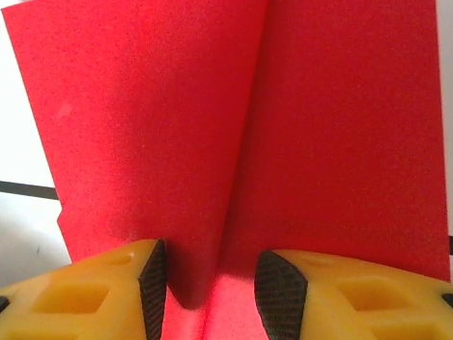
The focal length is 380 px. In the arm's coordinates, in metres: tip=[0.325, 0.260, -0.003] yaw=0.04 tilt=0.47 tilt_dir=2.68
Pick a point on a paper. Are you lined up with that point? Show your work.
Paper: at (147, 102)
Going straight down, the gripper lands at: (223, 256)
Offset right in the image: about -0.011 m
Offset up in the image: about 0.040 m
Image right, in the arm's axes = (cos(yaw), sin(yaw)) = (cos(0.04), sin(0.04)) = (0.999, 0.040)
Image up, in the arm's axes = (-sin(yaw), cos(yaw)) = (-0.040, 0.999)
Move = offset right * image right + offset up * image up = -0.011 * (0.999, 0.040) + 0.040 * (-0.040, 0.999) = (-0.013, 0.040) m
Target = tip + move = (0.325, 0.260) + (-0.013, 0.040) = (0.312, 0.300) m
Distance to move = sqrt((-0.013)^2 + 0.040^2) = 0.042 m
Lined up (within 0.02 m)? 0.042 >= 0.02, so no
